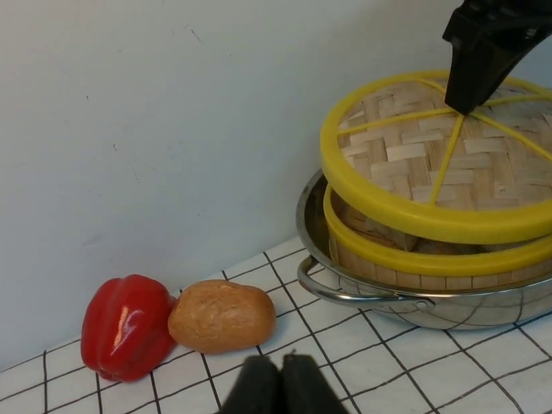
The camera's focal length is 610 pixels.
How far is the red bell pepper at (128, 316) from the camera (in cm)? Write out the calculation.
True span ≈ 9.1 cm
Edge pixels: (128, 276), (128, 381)
Span in the image = 381 − 276 = 105 px
Depth = focal length × true span / span in the image = 610 × 9.1 / 105 = 52.9 cm
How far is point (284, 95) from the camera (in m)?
0.57
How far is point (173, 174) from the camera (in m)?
0.57
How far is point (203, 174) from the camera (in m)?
0.58
